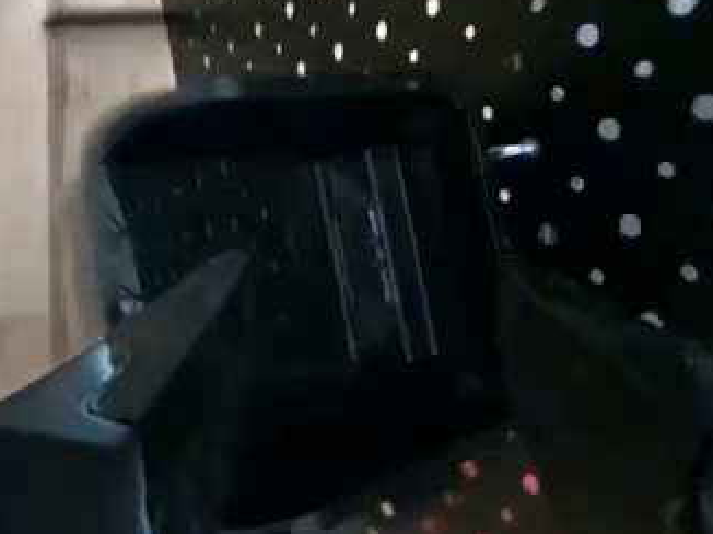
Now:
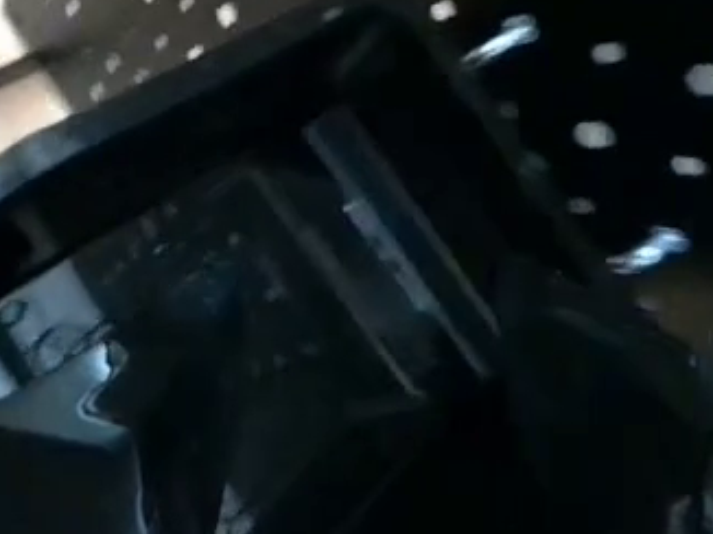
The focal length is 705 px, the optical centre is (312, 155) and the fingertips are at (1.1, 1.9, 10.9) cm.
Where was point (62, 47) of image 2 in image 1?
[195, 16]
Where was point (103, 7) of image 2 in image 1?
[247, 4]
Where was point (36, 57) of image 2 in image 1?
[166, 14]
